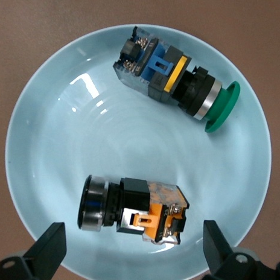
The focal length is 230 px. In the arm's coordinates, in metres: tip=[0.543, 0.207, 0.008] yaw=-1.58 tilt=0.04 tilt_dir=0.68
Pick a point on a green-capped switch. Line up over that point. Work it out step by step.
Green-capped switch: pixel (175, 84)
Spot straight below the gripper: (137, 216)
Gap right in the image ≈ 0.027 m
Gap up in the image ≈ 0.094 m
Image right, in the arm's axes = (cos(yaw), sin(yaw)) = (cos(-1.58), sin(-1.58)) = (-0.009, -1.000)
Image up, in the arm's axes = (-sin(yaw), cos(yaw)) = (1.000, -0.009)
Move = gap right × image right + gap up × image up = 0.027 × (-0.009, -1.000) + 0.094 × (1.000, -0.009) = (0.094, -0.028) m
Target = tip + move = (0.543, 0.207) + (0.094, -0.028) = (0.637, 0.179) m
Length of the move = √(0.094² + (-0.028)²) = 0.098 m
Lined up before moving (within 0.02 m)? 0.098 ≥ 0.02, so no
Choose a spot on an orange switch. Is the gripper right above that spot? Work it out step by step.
Orange switch: pixel (133, 208)
Spot straight below the gripper: (137, 216)
Gap right in the image ≈ 0.001 m
Gap up in the image ≈ 0.021 m
Image right, in the arm's axes = (cos(yaw), sin(yaw)) = (cos(-1.58), sin(-1.58)) = (-0.009, -1.000)
Image up, in the arm's axes = (-sin(yaw), cos(yaw)) = (1.000, -0.009)
Move = gap right × image right + gap up × image up = 0.001 × (-0.009, -1.000) + 0.021 × (1.000, -0.009) = (0.021, -0.001) m
Target = tip + move = (0.543, 0.207) + (0.021, -0.001) = (0.564, 0.206) m
Length of the move = √(0.021² + (-0.001)²) = 0.021 m
Lined up (within 0.02 m)? 0.021 ≥ 0.02, so no
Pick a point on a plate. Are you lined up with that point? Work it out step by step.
Plate: pixel (64, 147)
Spot straight below the gripper: (137, 216)
Gap right in the image ≈ -0.056 m
Gap up in the image ≈ 0.054 m
Image right, in the arm's axes = (cos(yaw), sin(yaw)) = (cos(-1.58), sin(-1.58)) = (-0.009, -1.000)
Image up, in the arm's axes = (-sin(yaw), cos(yaw)) = (1.000, -0.009)
Move = gap right × image right + gap up × image up = -0.056 × (-0.009, -1.000) + 0.054 × (1.000, -0.009) = (0.055, 0.056) m
Target = tip + move = (0.543, 0.207) + (0.055, 0.056) = (0.598, 0.263) m
Length of the move = √(0.055² + 0.056²) = 0.078 m
Lined up (within 0.02 m)? 0.078 ≥ 0.02, so no
